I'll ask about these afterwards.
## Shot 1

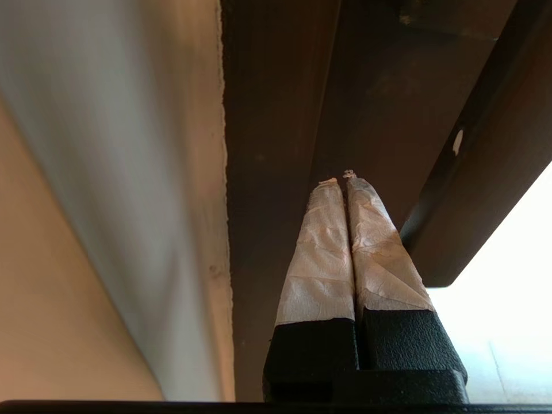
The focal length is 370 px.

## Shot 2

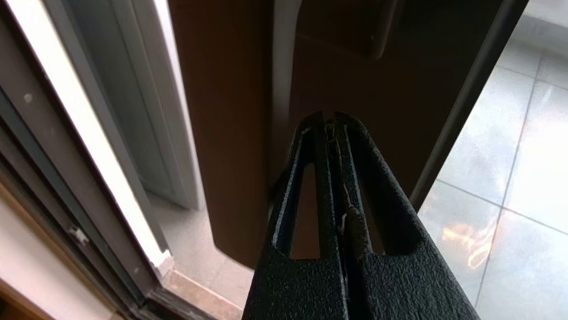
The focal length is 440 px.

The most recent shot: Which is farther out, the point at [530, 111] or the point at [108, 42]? The point at [530, 111]
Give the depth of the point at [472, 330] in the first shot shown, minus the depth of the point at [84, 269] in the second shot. 40.6cm
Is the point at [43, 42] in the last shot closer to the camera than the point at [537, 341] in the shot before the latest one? Yes
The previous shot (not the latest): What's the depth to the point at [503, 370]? 108.0cm
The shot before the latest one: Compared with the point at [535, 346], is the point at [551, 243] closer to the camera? No
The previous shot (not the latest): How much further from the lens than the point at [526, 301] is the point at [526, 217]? 27.2cm
